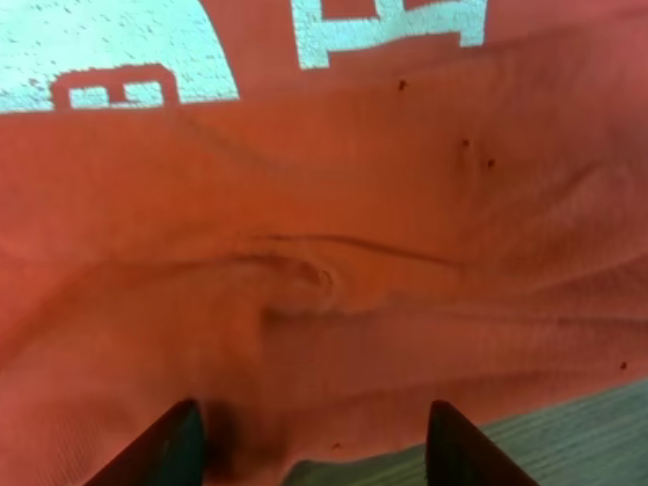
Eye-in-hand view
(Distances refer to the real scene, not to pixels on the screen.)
Point [44, 147] from point [382, 35], distance?
85 millimeters

how far away is point [263, 238] from the camera in this shot
132 millimeters

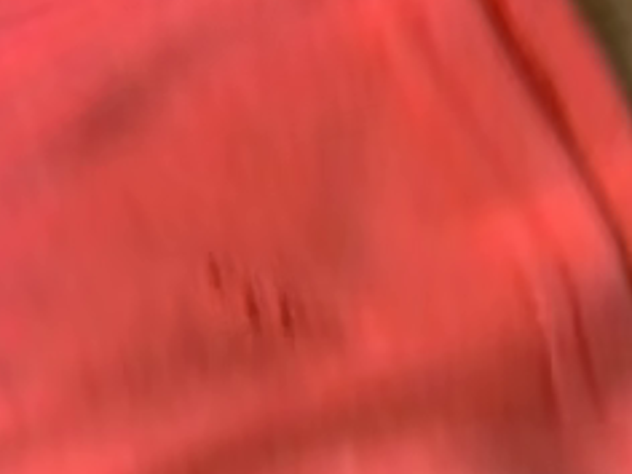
Point [100, 408] from point [448, 344], distance?
66 millimeters

how far away is point [448, 344] from the camera in this shot
136 millimeters

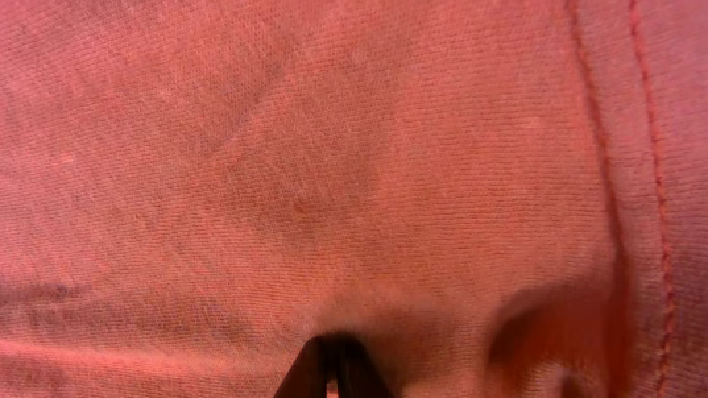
Point [673, 199] from point [306, 200], distance?
64 millimeters

how far away is point [484, 235] from the camera in this shot
80 millimeters

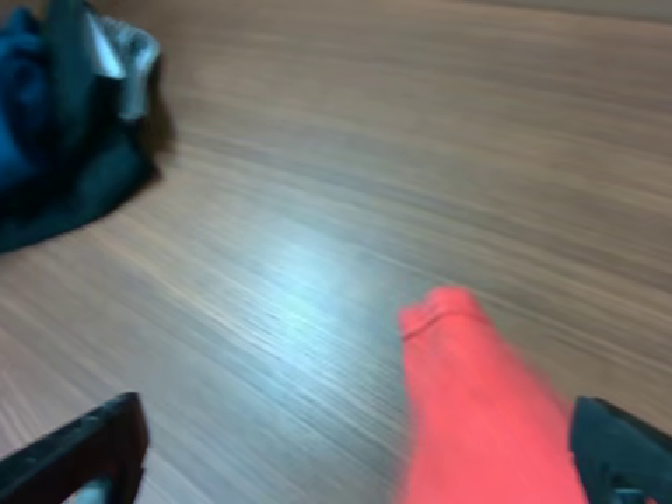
Point [245, 90] from point [440, 297], distance?
307 millimeters

how far away is point [380, 94] from the camera in this shot
400 millimeters

